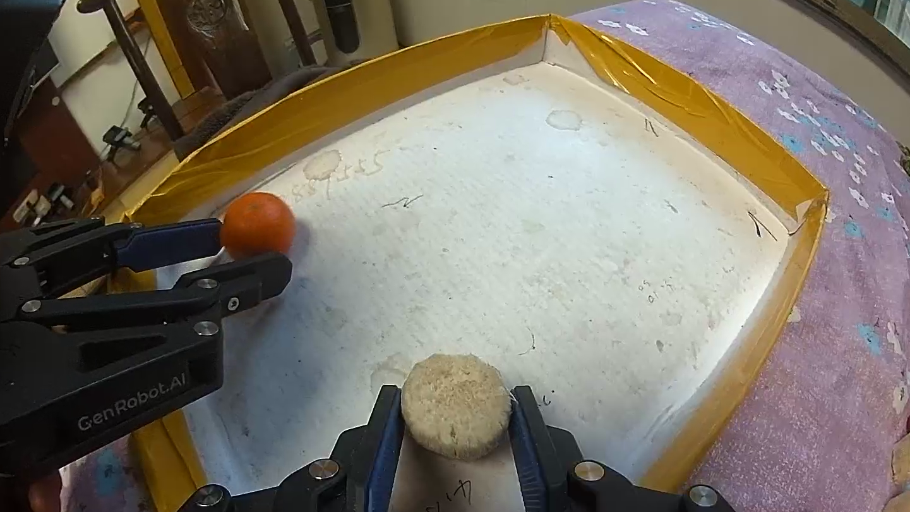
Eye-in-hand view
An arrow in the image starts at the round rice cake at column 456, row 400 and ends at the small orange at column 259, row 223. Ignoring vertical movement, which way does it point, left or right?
left
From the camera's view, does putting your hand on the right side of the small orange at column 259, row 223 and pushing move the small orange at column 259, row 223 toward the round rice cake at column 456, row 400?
no
